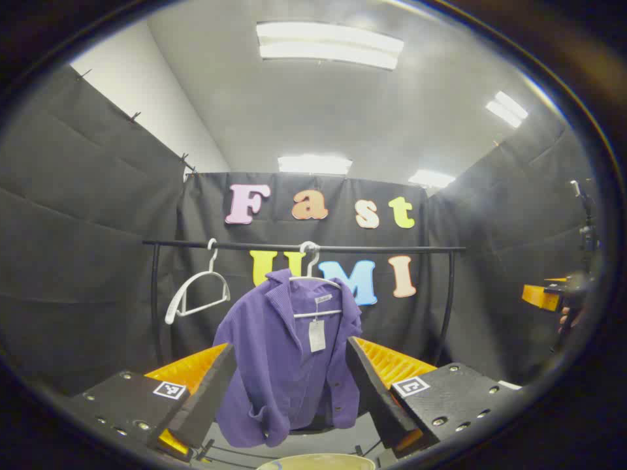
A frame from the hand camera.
What's the spatial distance between the black clothes rail at (302, 247) and the purple shirt at (283, 352)? (in cm) Number only.

27.4

What's the distance to the paper tag at (317, 334) from the camera position? (in cm) Number only.

44.9

distance camera the black clothes rail at (302, 247)
(in cm) Number only.

49.7

